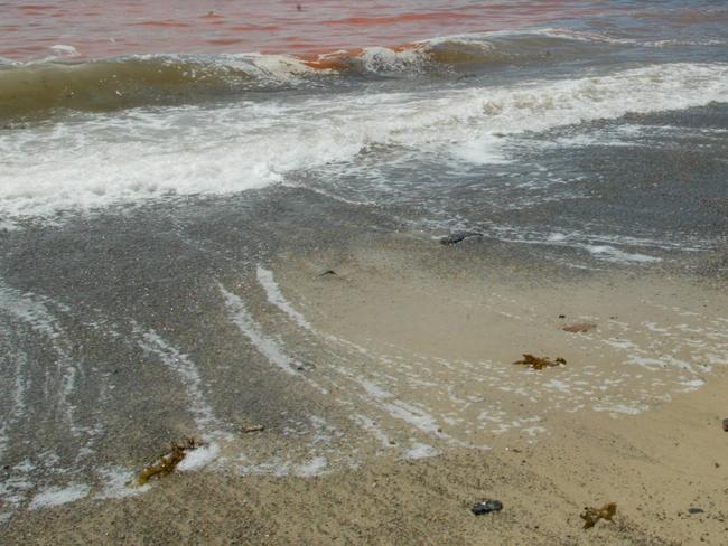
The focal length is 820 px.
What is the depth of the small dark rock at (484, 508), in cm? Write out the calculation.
Opposite edges: (470, 510), (502, 503)
Actual span ≈ 11.1 cm
Apparent span = √((502 − 470)² + (510 − 503)²) = 33 px
Distance from the camera = focal length × actual span / apparent span = 820 × 11.1 / 33 = 275.8 cm
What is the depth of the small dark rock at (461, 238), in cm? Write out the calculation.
Opposite edges: (440, 243), (480, 233)
Actual span ≈ 27.6 cm
Apparent span = √((480 − 440)² + (243 − 233)²) = 41 px
Distance from the camera = focal length × actual span / apparent span = 820 × 27.6 / 41 = 552.0 cm
